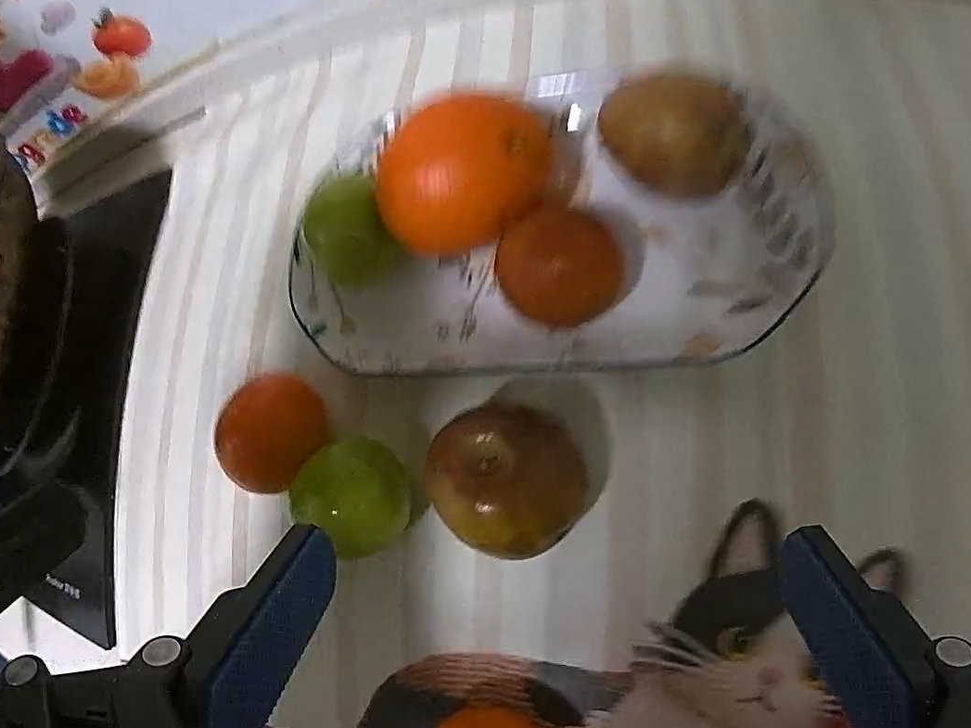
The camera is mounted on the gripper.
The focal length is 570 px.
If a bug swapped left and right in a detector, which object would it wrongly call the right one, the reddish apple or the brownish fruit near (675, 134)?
the reddish apple

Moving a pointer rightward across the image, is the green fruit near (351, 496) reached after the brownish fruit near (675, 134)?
no

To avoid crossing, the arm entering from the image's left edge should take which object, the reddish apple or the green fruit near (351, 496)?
the green fruit

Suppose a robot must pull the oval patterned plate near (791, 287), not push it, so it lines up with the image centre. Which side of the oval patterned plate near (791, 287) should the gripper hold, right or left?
left

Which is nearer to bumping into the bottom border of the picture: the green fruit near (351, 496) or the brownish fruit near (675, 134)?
the green fruit

